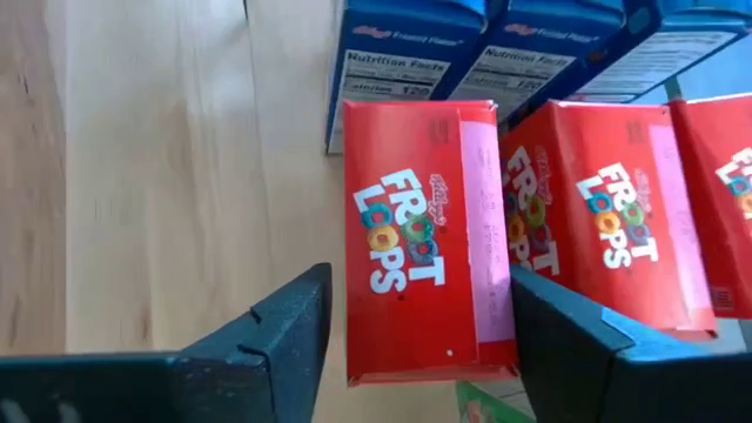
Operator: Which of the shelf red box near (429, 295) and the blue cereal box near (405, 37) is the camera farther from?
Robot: the blue cereal box
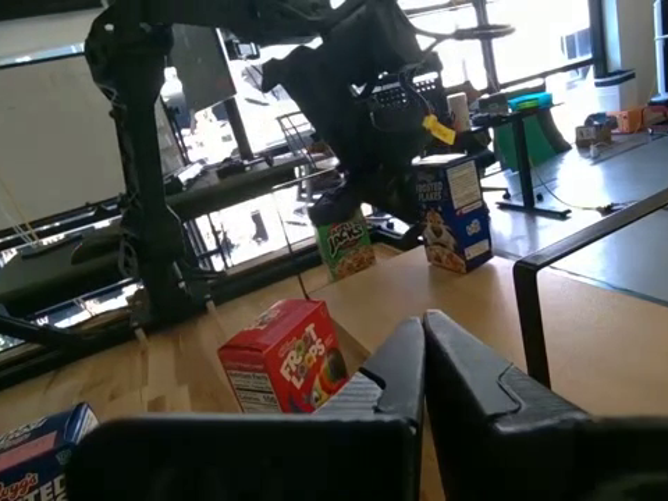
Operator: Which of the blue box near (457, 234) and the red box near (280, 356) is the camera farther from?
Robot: the blue box
